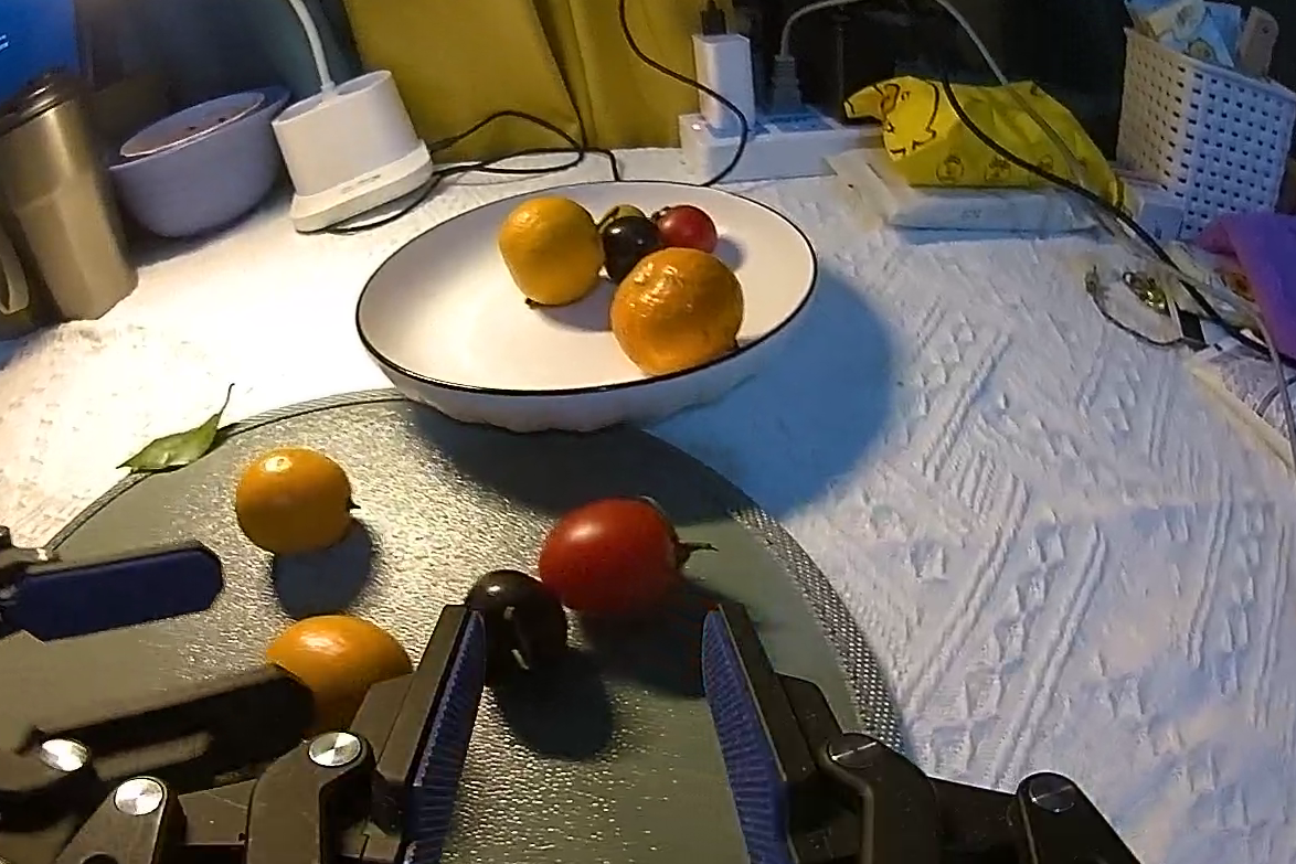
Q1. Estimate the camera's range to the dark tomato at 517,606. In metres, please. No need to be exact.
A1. approx. 0.15 m

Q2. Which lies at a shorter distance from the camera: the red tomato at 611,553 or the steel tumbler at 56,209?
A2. the red tomato

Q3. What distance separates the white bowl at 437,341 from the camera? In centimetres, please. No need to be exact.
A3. approx. 27 cm

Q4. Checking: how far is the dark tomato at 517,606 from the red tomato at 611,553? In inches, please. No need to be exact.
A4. approx. 1 in

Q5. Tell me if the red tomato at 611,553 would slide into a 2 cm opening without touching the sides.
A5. no

